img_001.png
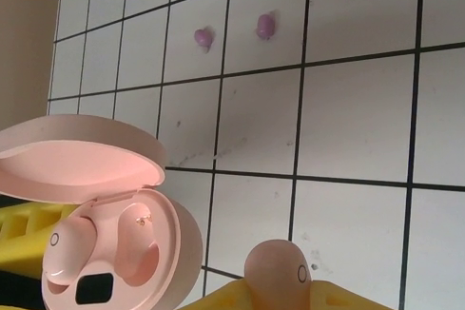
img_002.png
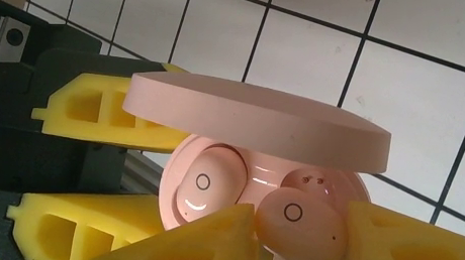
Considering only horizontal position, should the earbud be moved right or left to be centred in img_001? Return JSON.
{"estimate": "right"}

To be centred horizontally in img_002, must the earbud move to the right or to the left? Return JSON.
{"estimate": "left"}

